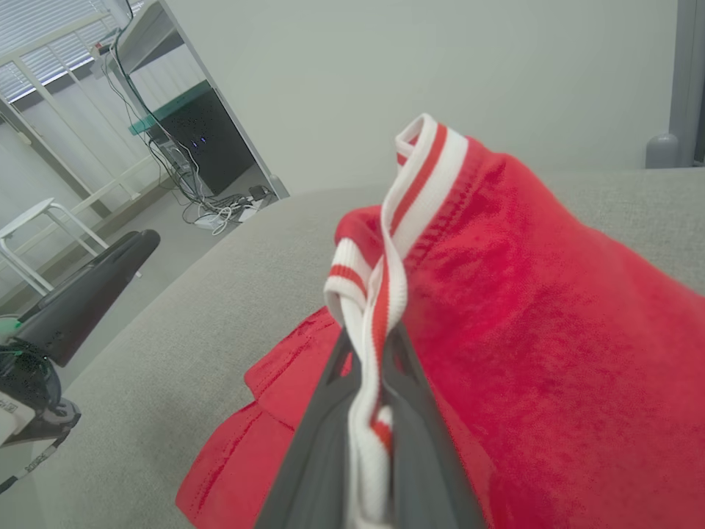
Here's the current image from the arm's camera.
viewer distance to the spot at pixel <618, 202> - 26.3 cm
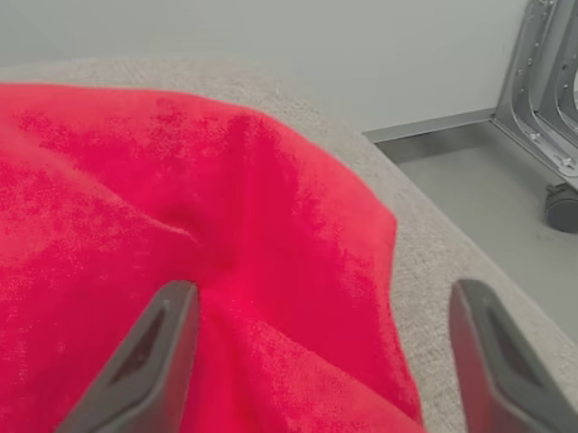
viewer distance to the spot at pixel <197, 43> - 61.5 cm
